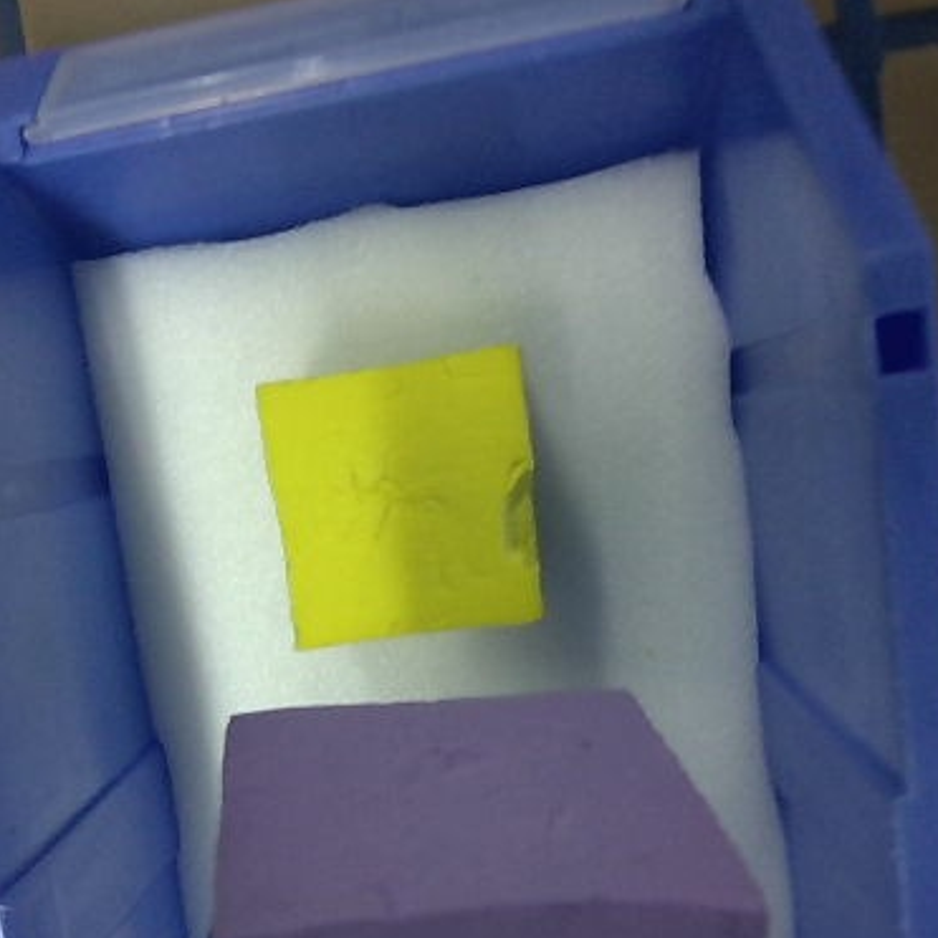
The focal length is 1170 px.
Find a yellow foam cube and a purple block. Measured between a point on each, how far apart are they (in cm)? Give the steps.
Yellow foam cube: pixel (400, 466), depth ≈ 26.0 cm
Purple block: pixel (491, 926), depth ≈ 11.5 cm
Gap in the image plane ≈ 5.7 cm
Depth gap = 26.0 - 11.5 = 14.5 cm
Distance = √(gap in the image plane² + depth gap²) = √(5.7² + 14.5²) = 15.6 cm
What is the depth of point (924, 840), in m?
0.215
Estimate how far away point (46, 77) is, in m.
0.292
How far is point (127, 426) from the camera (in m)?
0.328
